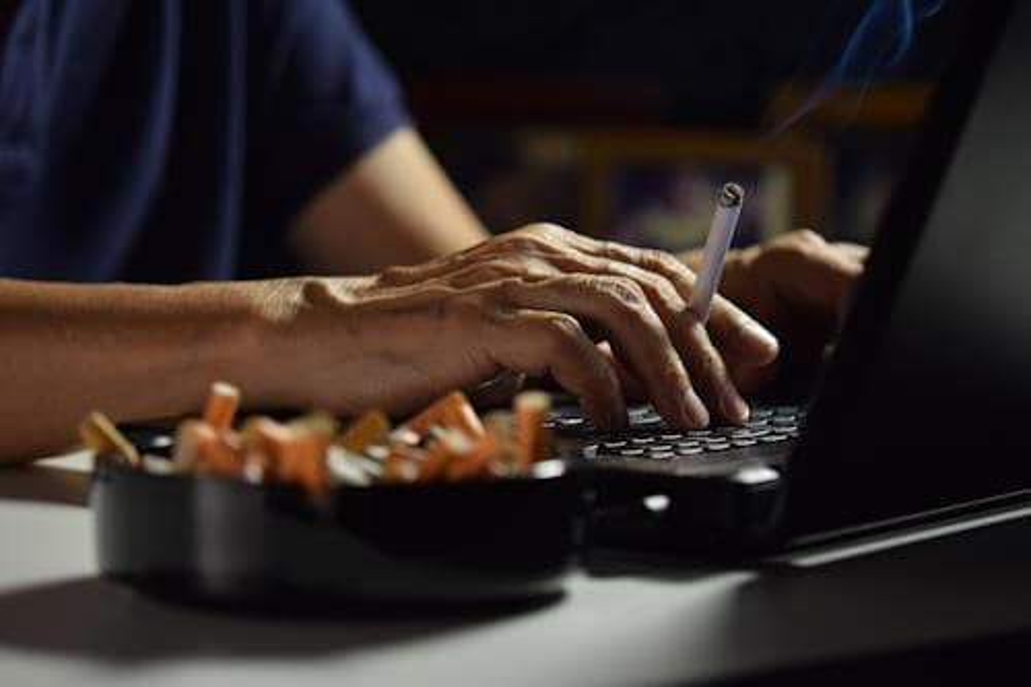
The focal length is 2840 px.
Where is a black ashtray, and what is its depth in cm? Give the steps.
Location: (339, 539)
Opposite edges: (95, 531), (578, 543)
Size in pixels = sqrt((578 - 95)^2 + (543 - 531)^2) = 483 px
Physical size: about 14.1 cm
Distance from the camera = focal length * physical size / size in pixels = 2840 * 14.1 / 483 = 82.9 cm
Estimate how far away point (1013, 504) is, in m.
1.03
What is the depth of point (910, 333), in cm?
88.4
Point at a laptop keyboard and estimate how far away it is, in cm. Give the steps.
Location: (675, 440)
Opposite edges: (559, 436), (799, 430)
Size in pixels = sqrt((799 - 559)^2 + (436 - 430)^2) = 240 px
Physical size: about 8.6 cm
Distance from the camera = focal length * physical size / size in pixels = 2840 * 8.6 / 240 = 101.8 cm
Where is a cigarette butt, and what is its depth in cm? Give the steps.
Location: (448, 415)
Opposite edges: (405, 423), (477, 415)
Size in pixels = sqrt((477 - 405)^2 + (423 - 415)^2) = 72 px
Physical size: about 2.3 cm
Distance from the camera = focal length * physical size / size in pixels = 2840 * 2.3 / 72 = 90.7 cm
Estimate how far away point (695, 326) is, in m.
1.07
